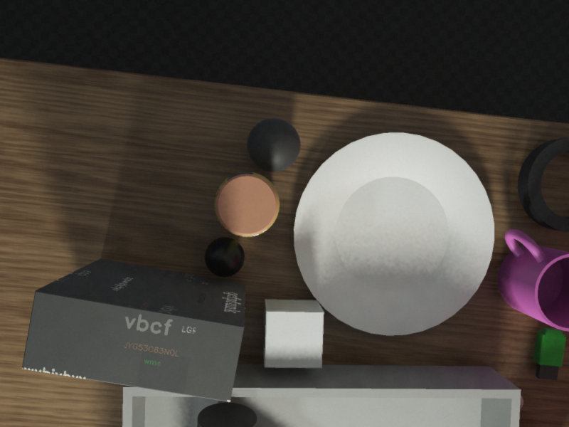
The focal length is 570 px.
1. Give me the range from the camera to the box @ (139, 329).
0.435 metres
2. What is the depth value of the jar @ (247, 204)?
0.505 metres
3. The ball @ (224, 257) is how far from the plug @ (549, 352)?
0.383 metres
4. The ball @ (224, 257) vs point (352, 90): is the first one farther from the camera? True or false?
false
